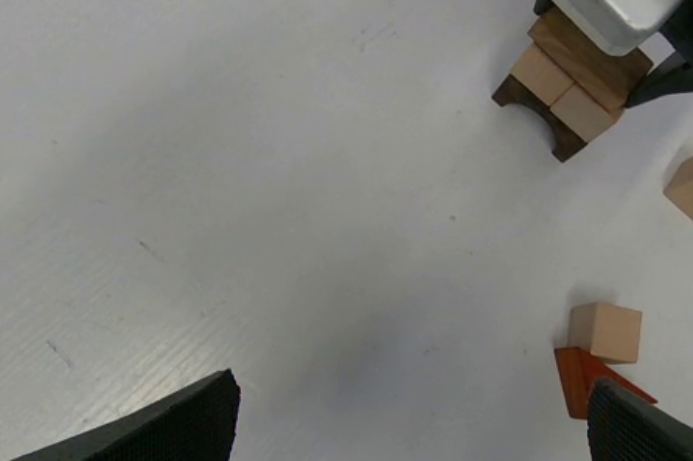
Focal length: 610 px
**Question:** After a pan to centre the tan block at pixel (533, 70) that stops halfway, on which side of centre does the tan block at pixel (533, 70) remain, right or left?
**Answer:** Right

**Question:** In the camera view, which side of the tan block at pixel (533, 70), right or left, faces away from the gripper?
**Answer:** Right

